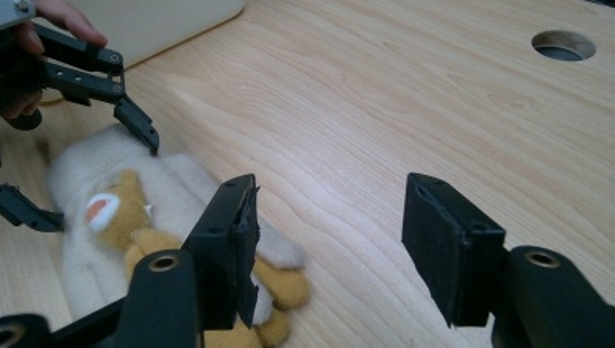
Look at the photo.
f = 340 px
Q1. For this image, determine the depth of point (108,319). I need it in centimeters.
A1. ~6.3 centimeters.

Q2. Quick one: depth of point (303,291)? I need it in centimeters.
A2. ~18.8 centimeters.

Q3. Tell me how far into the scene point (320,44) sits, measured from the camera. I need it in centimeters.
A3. ~35.1 centimeters.

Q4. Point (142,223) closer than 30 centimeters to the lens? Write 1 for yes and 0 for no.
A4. 1

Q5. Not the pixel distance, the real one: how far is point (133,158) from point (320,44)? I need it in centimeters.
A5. ~21.8 centimeters.

